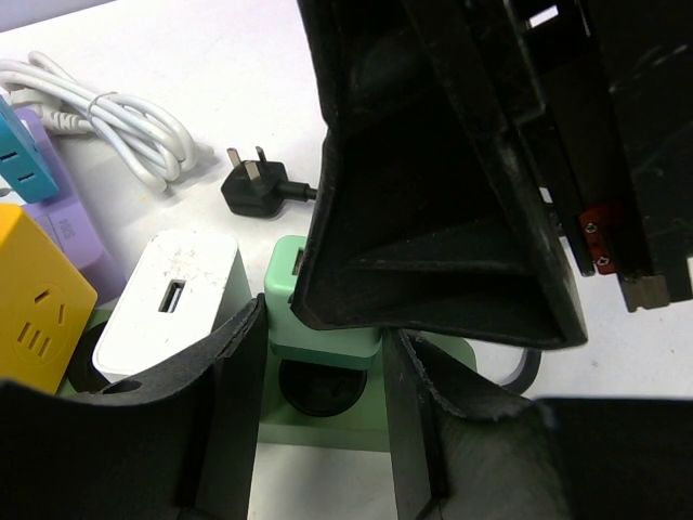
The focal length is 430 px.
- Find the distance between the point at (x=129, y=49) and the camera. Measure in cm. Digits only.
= 39.4
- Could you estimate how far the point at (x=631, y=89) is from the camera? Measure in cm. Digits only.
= 5.1
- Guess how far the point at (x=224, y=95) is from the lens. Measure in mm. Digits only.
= 351
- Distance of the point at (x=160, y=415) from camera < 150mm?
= yep
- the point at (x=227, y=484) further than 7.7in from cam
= nope
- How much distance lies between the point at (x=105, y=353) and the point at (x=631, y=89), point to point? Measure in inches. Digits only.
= 5.2
